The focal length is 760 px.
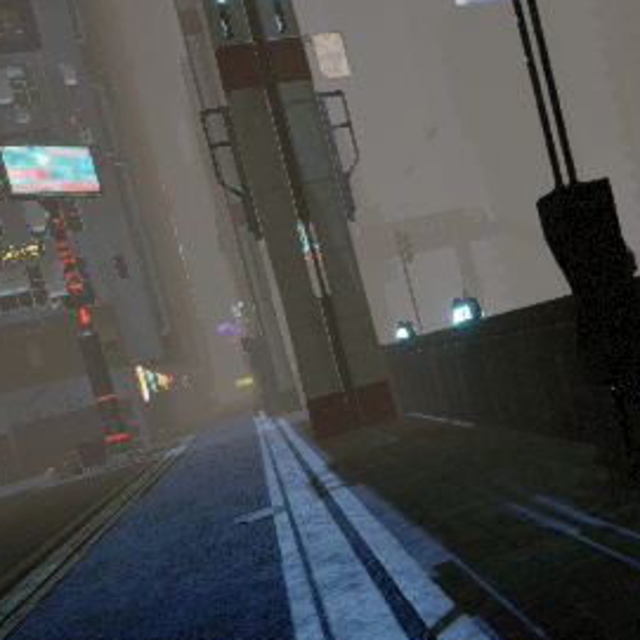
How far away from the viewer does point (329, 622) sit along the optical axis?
18.5 feet

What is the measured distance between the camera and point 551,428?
34.8ft

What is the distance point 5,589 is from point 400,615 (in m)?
7.52

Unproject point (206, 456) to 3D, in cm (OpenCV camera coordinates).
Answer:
(-318, 427, 2398)

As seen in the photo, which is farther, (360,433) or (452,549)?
(360,433)

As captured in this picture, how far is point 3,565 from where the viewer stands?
504 inches

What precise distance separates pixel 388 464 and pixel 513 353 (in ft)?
9.48

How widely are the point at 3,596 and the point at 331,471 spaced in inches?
205

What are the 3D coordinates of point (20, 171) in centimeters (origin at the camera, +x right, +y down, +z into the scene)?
(-997, -502, 2979)

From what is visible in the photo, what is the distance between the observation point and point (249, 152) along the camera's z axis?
20052mm

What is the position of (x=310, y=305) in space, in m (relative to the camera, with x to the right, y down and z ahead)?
(-0.05, -0.28, 19.85)

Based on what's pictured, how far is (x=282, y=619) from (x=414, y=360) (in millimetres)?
13085

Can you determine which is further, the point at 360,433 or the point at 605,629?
the point at 360,433

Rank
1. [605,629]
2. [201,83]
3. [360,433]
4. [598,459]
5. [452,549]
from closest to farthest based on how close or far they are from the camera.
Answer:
[605,629] < [452,549] < [598,459] < [360,433] < [201,83]

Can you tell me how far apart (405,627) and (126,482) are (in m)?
18.0

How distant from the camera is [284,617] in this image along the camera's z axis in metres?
6.10

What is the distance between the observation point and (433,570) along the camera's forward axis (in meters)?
6.13

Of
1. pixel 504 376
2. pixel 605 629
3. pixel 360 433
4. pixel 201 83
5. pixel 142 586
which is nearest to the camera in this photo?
pixel 605 629

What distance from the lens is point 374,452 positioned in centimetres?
1459

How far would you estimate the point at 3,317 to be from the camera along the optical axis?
1509 inches

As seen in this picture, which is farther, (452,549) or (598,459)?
(598,459)

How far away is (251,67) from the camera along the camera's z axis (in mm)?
20193

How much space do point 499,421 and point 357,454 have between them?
10.4 feet
